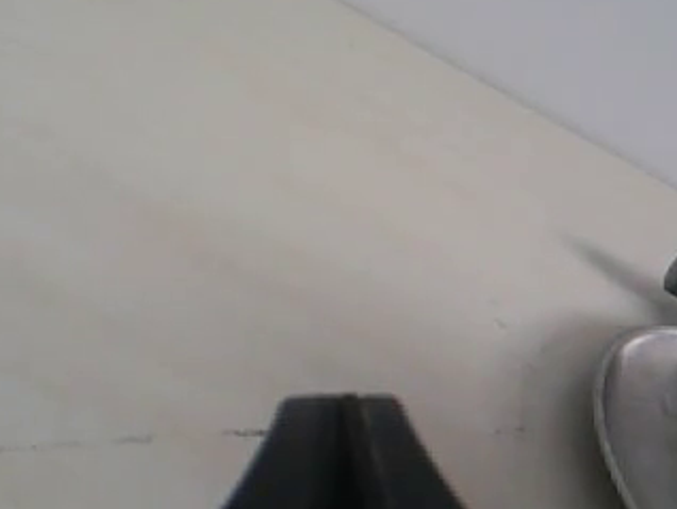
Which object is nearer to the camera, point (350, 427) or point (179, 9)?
point (350, 427)

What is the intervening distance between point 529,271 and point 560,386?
7.5cm

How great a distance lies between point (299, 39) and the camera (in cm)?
58.9

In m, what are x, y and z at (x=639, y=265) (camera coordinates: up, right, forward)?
(-0.006, 0.164, 0.572)

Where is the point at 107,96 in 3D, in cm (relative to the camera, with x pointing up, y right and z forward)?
(7.0, -10.3, 46.5)

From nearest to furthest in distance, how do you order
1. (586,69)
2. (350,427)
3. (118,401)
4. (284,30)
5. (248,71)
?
(350,427) → (118,401) → (248,71) → (284,30) → (586,69)

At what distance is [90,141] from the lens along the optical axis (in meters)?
0.437

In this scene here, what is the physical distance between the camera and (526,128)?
635mm

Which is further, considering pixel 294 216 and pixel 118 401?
pixel 294 216

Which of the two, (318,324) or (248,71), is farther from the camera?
(248,71)

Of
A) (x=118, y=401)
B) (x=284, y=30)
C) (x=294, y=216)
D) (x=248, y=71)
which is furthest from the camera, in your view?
(x=284, y=30)

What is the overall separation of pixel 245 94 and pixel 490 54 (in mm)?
197

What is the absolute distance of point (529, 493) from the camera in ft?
1.315

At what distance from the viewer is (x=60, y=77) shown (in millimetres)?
459

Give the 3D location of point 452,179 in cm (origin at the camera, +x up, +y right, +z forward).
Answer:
(3.9, 6.0, 54.9)

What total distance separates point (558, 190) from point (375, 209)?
0.147 m

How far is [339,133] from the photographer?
0.532 meters

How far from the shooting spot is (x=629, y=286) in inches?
21.63

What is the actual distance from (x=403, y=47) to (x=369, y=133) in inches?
4.71

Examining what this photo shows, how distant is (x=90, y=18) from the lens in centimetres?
50.7

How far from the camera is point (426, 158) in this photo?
554mm

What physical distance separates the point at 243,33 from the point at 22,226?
22.3 cm

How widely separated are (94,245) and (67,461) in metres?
0.098
